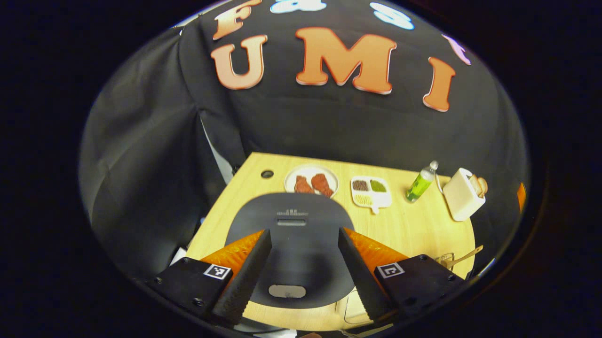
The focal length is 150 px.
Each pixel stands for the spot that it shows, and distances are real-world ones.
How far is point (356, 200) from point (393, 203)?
16.0 cm

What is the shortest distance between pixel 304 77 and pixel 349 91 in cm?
17.8

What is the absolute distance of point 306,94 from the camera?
51.4 centimetres

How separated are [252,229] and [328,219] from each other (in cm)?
12.7

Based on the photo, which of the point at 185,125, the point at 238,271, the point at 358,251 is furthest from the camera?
the point at 185,125

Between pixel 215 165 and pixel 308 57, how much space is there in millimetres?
1050

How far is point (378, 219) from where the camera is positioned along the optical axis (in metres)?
0.433

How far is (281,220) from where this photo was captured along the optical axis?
23.3 cm

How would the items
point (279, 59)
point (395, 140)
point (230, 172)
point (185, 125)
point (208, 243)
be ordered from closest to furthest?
point (208, 243)
point (279, 59)
point (395, 140)
point (185, 125)
point (230, 172)

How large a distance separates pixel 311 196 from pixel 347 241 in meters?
0.164

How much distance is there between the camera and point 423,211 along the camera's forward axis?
0.428 m

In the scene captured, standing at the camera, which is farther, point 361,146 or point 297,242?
point 361,146

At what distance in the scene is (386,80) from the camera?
15.00 inches

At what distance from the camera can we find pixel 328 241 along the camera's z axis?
0.653 feet

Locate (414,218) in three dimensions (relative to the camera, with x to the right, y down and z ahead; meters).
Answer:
(0.417, 0.202, 0.413)

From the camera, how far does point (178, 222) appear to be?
64.9 centimetres

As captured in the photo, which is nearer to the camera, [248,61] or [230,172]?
[248,61]

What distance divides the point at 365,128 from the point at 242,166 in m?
0.597

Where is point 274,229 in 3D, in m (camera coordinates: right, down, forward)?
(-0.043, 0.107, 0.218)

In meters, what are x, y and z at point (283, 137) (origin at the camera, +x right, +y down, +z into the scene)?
(-0.090, -0.183, 0.714)

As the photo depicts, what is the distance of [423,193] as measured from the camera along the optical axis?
50.1 centimetres

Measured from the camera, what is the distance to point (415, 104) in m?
0.407

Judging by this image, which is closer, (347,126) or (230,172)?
(347,126)
